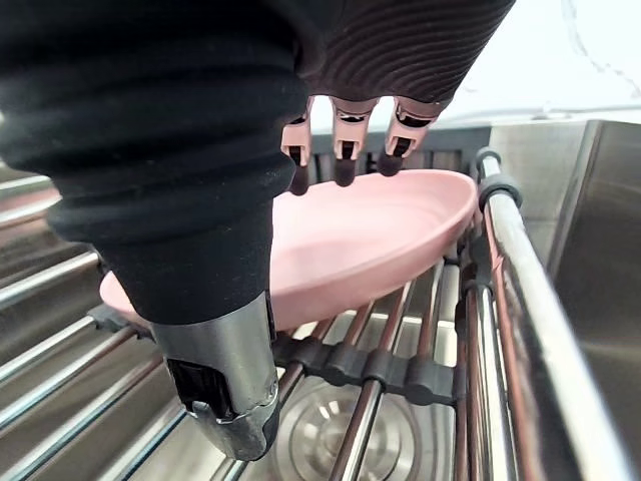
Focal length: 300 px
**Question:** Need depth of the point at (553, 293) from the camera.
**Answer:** around 66 millimeters

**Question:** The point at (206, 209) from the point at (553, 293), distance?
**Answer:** around 73 millimeters

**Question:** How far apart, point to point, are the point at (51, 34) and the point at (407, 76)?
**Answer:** around 78 millimeters

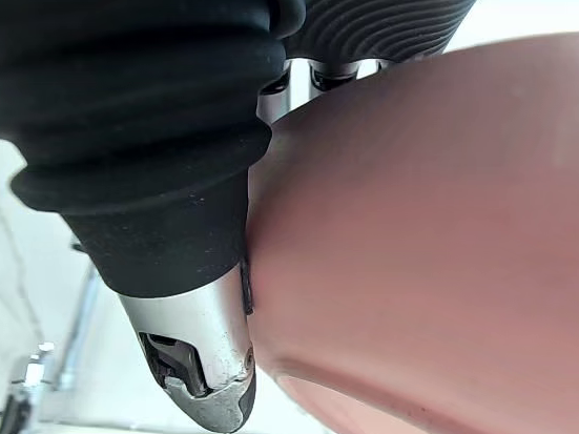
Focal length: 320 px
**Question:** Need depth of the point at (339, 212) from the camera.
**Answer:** around 71 millimeters

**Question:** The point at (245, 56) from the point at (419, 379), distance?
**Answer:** around 70 millimeters

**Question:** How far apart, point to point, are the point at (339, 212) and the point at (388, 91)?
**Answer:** around 28 millimeters

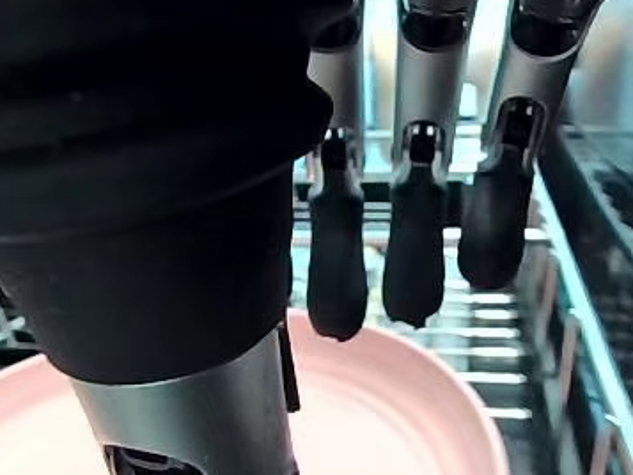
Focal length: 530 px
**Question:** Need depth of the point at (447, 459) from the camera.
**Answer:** around 168 millimeters

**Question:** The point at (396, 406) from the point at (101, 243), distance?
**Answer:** around 162 millimeters

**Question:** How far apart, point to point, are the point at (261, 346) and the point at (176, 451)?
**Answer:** around 17 millimeters

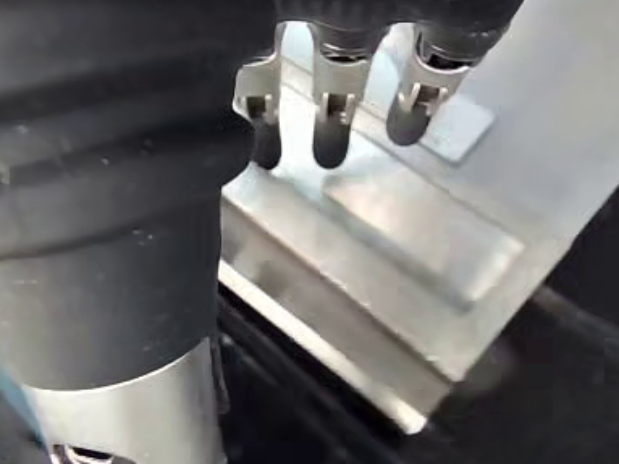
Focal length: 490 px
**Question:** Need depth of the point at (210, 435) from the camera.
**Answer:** around 72 millimeters

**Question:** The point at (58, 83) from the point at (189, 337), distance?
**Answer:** around 33 millimeters

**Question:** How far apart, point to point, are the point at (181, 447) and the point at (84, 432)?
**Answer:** around 13 millimeters

